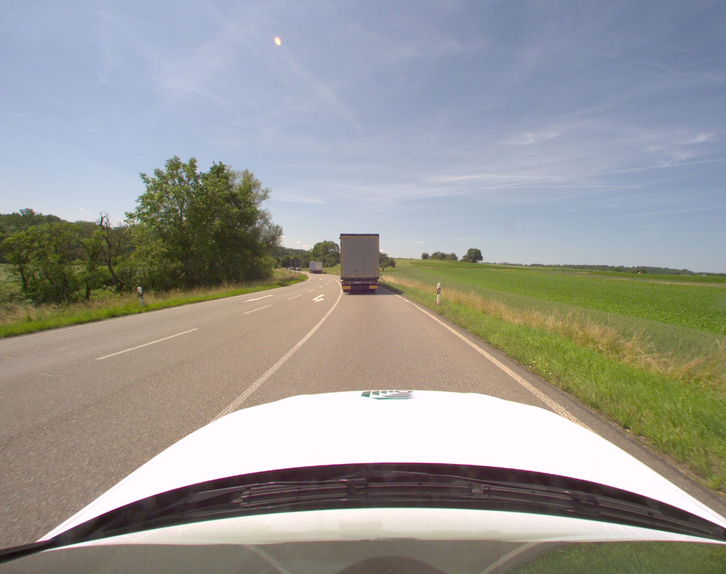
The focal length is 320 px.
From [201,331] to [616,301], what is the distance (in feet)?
118

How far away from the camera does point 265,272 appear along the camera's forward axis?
5332 centimetres

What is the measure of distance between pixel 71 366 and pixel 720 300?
47.0 metres

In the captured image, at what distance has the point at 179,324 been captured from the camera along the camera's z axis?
397 inches

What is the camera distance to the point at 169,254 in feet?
91.5

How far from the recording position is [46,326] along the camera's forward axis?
32.0 ft

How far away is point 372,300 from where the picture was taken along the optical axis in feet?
54.5

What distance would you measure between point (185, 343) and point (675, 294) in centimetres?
5211

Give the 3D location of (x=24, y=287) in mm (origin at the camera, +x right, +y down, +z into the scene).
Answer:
(-17585, -5, 17778)

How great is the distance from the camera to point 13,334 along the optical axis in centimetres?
884

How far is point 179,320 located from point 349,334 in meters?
6.40

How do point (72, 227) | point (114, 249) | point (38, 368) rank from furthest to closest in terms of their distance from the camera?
point (114, 249)
point (72, 227)
point (38, 368)

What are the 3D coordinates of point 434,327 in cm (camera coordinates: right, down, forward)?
(197, 107, 856)

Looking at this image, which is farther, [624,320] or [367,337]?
[624,320]

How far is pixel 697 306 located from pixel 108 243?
44.7m

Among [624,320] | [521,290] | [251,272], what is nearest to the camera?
[624,320]

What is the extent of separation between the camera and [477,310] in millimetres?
11911

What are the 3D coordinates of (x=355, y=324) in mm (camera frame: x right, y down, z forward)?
(-187, 1078, 9458)

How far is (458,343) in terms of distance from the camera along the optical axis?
6.57 meters

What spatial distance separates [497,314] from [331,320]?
552cm

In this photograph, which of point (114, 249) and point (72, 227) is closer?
point (72, 227)

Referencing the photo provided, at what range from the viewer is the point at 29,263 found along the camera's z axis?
17.9 meters

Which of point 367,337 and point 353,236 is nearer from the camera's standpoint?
point 367,337
